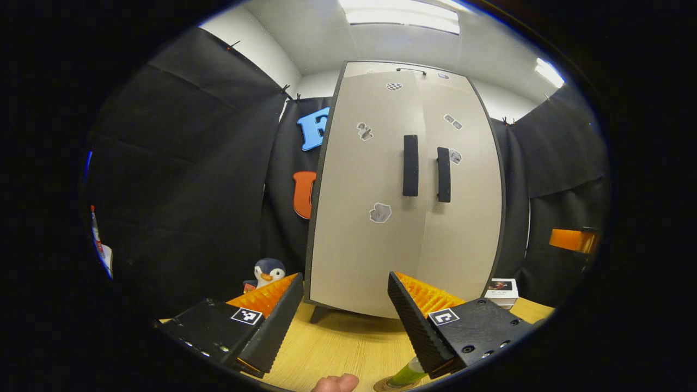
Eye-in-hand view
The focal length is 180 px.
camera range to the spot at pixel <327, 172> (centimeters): 42
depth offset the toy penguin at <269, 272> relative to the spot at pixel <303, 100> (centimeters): -58
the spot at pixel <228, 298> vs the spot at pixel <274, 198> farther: spot at pixel <274, 198>
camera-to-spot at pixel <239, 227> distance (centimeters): 75
